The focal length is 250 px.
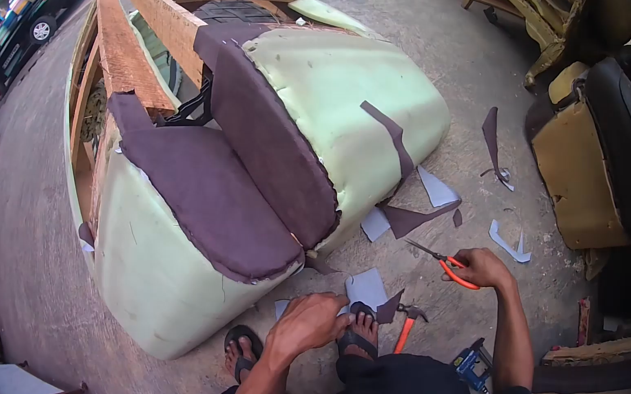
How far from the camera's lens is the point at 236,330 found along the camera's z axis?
566 millimetres

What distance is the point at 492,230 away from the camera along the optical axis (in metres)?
0.62

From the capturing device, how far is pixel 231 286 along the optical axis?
0.27 metres

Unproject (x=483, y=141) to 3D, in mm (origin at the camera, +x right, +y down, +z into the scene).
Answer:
(568, -185, 694)

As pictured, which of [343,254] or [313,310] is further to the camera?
[343,254]

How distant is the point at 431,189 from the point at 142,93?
2.392 feet

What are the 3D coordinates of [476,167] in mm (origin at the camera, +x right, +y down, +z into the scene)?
(513, -94, 673)

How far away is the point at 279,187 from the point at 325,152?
91mm

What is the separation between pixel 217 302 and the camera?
285 mm

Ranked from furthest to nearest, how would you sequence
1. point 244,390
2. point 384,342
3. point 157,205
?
point 384,342
point 244,390
point 157,205

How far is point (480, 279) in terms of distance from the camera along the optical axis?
37.0 centimetres

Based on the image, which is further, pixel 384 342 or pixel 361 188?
pixel 384 342

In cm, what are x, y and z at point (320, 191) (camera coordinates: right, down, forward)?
(0.6, -0.6, 28.8)

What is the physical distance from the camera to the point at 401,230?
641mm

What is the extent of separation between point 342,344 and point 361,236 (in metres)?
0.28

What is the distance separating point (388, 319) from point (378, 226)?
0.822 feet

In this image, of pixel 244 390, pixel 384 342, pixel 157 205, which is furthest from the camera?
pixel 384 342

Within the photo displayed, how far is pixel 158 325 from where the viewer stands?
1.149 ft

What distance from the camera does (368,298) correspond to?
59.2cm

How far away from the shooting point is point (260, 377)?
0.28 meters

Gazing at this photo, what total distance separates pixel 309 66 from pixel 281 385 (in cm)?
46.5

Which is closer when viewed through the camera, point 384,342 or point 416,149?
point 416,149

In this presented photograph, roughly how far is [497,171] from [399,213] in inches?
15.66
